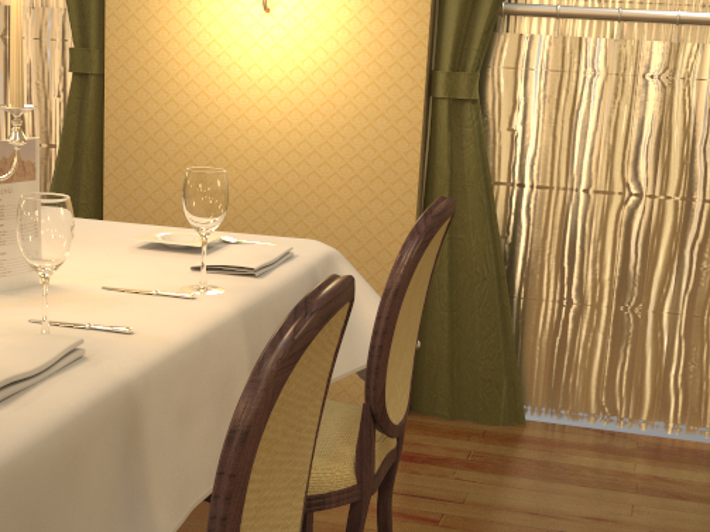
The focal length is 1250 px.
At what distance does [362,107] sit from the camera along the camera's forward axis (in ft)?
13.1

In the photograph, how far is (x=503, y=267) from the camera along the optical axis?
406 centimetres

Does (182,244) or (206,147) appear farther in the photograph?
(206,147)

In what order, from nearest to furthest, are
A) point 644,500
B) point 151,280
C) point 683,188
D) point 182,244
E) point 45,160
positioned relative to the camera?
point 151,280
point 182,244
point 644,500
point 683,188
point 45,160

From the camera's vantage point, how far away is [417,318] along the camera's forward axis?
2.55 meters

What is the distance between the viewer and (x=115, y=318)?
2.12m

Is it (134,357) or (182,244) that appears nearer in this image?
(134,357)

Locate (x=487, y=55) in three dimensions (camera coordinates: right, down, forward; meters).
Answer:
(0.42, -0.67, 4.07)

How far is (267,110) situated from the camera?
161 inches

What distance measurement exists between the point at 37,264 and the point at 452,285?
2.32 m

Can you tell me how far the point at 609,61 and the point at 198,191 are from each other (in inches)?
81.2

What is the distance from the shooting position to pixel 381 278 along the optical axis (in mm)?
4089

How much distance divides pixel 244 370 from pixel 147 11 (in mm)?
2175

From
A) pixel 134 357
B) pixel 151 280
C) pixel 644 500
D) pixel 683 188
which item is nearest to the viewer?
pixel 134 357

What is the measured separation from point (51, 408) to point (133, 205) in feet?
8.77

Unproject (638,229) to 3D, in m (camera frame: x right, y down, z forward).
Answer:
(0.91, -0.12, 4.05)

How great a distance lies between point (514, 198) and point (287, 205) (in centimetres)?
74

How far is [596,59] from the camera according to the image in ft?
13.1

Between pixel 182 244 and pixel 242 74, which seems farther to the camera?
pixel 242 74

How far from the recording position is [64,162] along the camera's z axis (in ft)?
14.1

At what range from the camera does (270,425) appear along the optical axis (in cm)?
147

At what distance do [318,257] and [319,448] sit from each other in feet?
1.86

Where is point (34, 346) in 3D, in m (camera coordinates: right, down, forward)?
(-0.47, 0.12, 1.81)
